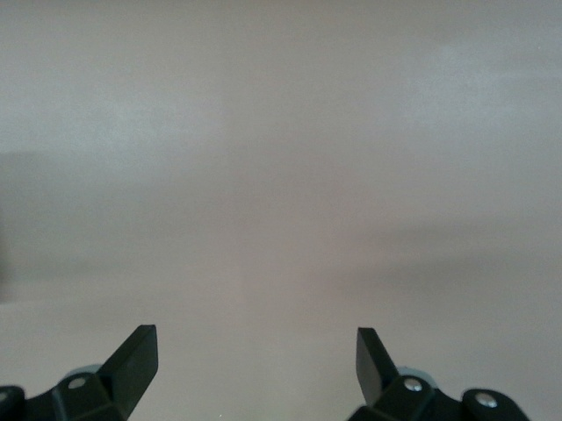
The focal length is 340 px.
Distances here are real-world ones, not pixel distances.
Can you estimate how far the point at (522, 141) is from the point at (447, 66)? 17.9 cm
What's the depth to the point at (89, 21)? 51.8 cm
Calculate the distance from the point at (447, 367) to the point at (100, 80). 77.5 cm
Please determine whether the point at (377, 338) is closer to the camera than the point at (447, 66). Answer yes or no. Yes
Is the point at (100, 80) located more distant from the camera compared to the point at (447, 367)? Answer yes or no. No
the depth at the point at (522, 141)? 55.9 cm
Give the depth of the point at (536, 78) relative to the camera. 54.3 cm
Estimate the real-world distance between the point at (377, 338) and the point at (89, 21). 61.5 cm
